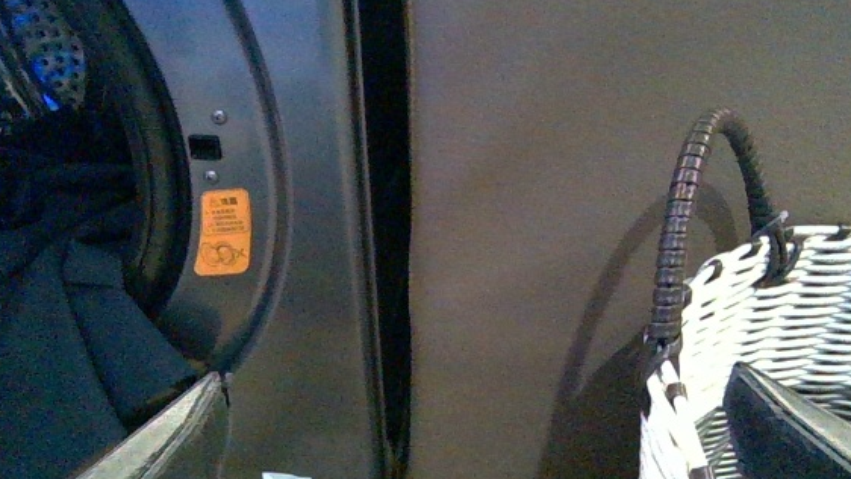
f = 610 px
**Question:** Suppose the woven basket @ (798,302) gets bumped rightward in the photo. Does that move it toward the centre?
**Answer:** No.

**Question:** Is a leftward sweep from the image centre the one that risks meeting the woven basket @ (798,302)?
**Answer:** No.

